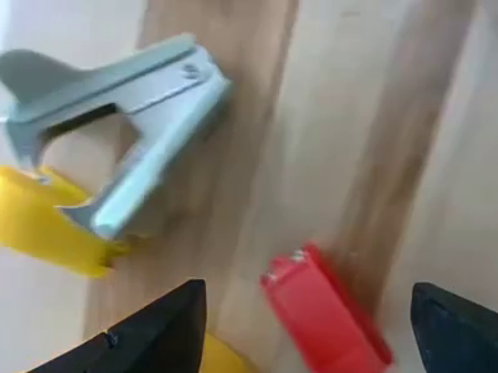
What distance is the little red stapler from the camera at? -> 10.0 centimetres
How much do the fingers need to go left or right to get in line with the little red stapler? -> 0.3 centimetres right
